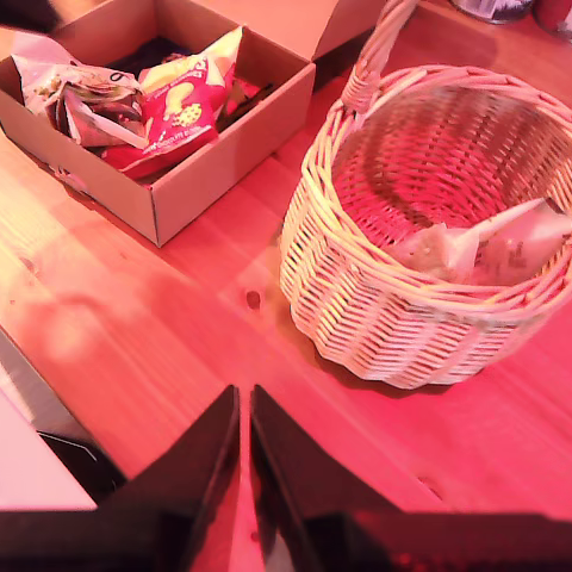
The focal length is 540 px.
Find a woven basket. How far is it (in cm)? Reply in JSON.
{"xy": [420, 148], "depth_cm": 43.5}
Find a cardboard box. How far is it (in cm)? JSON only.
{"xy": [157, 209], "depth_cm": 39.5}
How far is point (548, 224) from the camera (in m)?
0.319
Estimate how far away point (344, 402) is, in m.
0.372
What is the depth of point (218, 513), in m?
0.092
